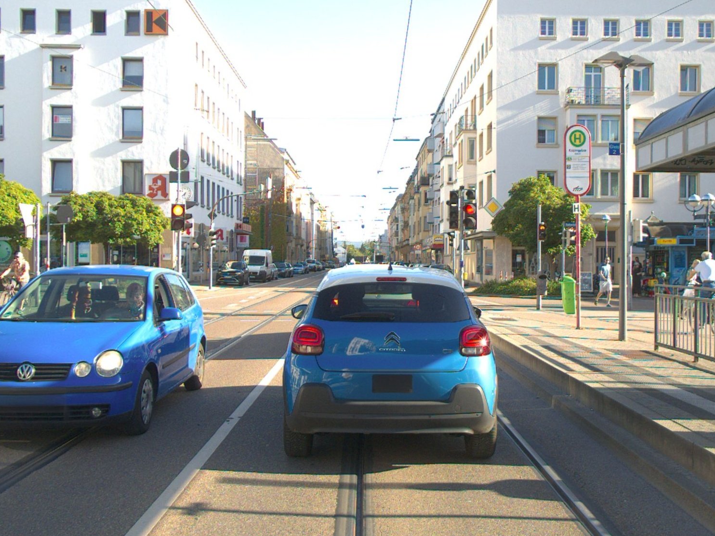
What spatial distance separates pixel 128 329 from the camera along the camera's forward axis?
23.9ft

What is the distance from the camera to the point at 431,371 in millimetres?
5743

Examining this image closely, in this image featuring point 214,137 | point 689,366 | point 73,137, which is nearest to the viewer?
point 689,366

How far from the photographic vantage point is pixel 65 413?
668 centimetres

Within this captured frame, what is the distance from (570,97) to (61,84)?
31.7 m

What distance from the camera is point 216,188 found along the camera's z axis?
62.2 metres

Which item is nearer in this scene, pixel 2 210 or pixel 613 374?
pixel 613 374

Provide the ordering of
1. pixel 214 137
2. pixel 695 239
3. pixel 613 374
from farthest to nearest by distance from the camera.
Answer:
pixel 214 137 → pixel 695 239 → pixel 613 374

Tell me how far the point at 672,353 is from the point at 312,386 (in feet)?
22.7

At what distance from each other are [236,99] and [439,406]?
227 feet

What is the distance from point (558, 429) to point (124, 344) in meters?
4.02

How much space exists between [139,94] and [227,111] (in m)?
18.4

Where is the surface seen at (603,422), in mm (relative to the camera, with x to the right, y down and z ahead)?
(2185, 1305, 6824)

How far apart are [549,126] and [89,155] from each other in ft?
93.7

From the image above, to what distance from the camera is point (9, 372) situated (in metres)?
6.78

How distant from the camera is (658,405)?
646 cm

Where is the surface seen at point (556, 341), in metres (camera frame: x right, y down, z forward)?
(3.11, 1.09, 12.09)

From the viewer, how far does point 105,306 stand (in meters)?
8.95

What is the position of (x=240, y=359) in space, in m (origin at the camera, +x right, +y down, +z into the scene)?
(-1.87, 1.38, 12.50)

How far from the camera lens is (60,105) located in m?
48.2

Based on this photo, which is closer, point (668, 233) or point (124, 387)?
point (124, 387)

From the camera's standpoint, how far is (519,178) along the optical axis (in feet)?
158

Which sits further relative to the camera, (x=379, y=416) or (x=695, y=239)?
(x=695, y=239)
